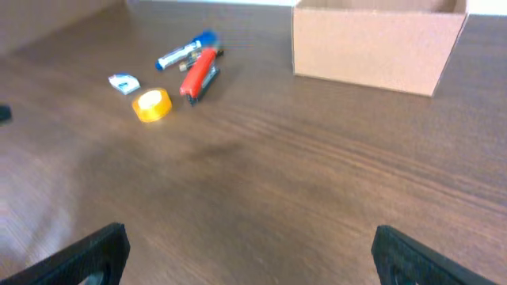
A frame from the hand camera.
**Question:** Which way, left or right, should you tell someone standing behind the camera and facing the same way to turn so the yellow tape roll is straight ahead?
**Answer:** Left.

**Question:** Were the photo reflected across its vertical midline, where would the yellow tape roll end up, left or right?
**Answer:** Right.

